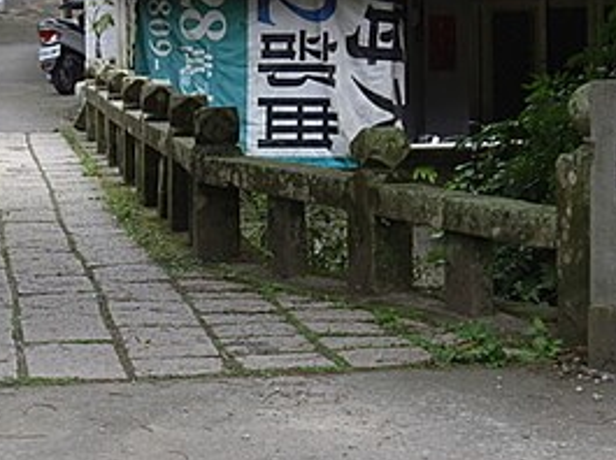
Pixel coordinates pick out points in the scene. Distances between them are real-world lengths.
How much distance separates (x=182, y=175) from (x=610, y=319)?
4172 mm

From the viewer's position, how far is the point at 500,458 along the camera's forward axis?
5.64 m

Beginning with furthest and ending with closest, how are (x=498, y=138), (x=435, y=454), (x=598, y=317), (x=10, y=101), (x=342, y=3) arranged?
(x=10, y=101), (x=342, y=3), (x=498, y=138), (x=598, y=317), (x=435, y=454)

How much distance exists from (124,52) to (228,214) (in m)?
8.83

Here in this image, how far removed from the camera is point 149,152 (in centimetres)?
1154

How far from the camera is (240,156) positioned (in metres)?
9.46

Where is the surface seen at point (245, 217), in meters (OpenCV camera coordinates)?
(-0.47, -0.10, 12.94)

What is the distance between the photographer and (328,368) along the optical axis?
22.4 feet

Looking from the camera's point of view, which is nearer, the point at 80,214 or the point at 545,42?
the point at 80,214

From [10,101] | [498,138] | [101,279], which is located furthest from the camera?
[10,101]

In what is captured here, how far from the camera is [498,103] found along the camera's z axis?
1915 cm

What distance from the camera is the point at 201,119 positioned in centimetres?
967

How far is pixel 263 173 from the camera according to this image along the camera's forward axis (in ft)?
29.1

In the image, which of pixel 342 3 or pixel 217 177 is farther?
pixel 342 3

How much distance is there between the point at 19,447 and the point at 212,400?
0.88 meters

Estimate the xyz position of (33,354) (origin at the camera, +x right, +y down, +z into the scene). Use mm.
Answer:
(-1113, 506, 7027)

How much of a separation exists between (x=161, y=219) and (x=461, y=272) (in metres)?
3.77

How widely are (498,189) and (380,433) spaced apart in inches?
164

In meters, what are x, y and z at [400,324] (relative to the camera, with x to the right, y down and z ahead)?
(0.40, 0.41, 7.68)

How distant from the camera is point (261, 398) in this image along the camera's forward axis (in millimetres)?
6385

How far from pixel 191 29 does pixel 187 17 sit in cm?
13

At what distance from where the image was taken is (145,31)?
1771 centimetres

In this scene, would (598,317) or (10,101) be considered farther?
(10,101)
